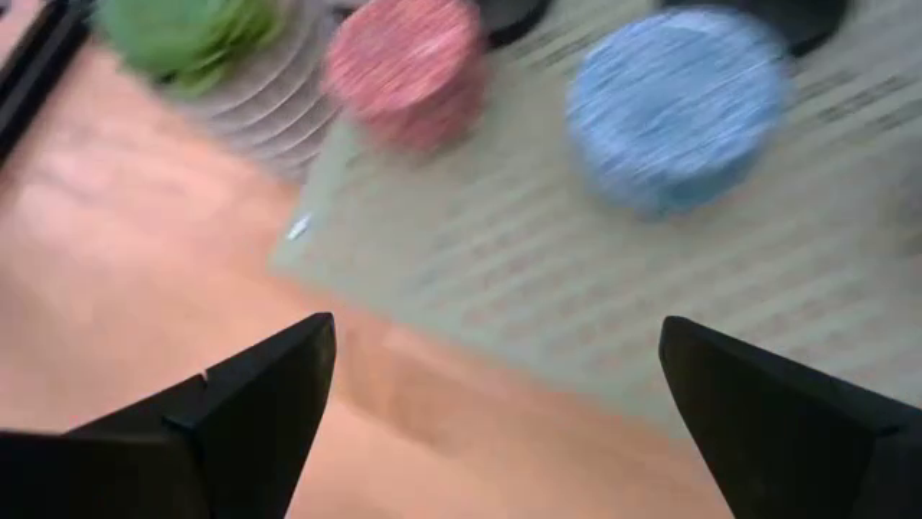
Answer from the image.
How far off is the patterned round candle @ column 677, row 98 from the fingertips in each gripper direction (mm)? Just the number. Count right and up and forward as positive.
[57, 51, 57]
